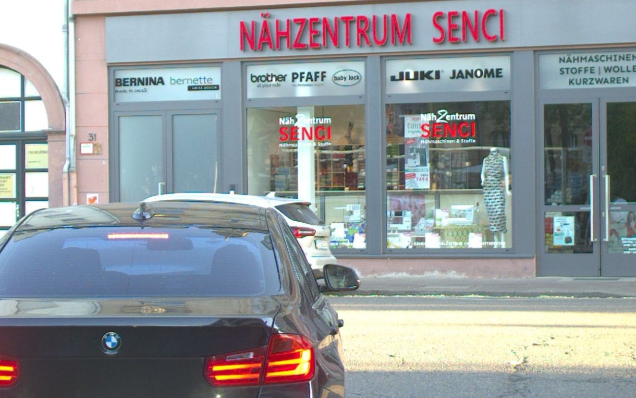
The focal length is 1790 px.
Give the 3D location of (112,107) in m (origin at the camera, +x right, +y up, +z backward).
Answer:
(-3.48, 1.54, -30.19)

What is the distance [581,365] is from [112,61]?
58.0 ft

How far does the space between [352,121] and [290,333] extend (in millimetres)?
25601

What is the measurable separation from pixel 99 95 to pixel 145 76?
86cm

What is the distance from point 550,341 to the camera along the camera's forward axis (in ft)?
51.4

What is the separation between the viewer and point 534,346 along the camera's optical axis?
596 inches

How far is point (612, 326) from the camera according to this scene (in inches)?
680

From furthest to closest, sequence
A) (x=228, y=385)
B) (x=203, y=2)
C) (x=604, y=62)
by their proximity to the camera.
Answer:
(x=203, y=2) > (x=604, y=62) > (x=228, y=385)

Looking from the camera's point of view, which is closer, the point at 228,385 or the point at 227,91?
the point at 228,385

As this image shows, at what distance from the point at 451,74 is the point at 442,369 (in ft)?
50.1

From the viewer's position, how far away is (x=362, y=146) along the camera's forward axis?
1262 inches

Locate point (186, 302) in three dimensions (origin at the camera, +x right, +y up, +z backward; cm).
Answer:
(-52, -40, -702)

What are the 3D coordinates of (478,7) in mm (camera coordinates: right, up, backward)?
(2522, 2988, -28072)

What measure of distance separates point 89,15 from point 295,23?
3.71 meters

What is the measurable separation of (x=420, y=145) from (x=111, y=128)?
528cm

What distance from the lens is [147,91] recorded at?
30239 mm

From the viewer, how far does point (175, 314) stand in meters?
6.83

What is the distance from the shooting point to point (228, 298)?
6957mm

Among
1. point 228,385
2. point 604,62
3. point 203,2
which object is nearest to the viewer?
point 228,385

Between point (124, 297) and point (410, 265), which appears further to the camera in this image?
point (410, 265)

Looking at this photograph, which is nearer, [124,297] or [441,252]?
[124,297]

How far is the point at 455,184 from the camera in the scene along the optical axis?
31.3 meters

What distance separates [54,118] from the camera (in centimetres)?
3087
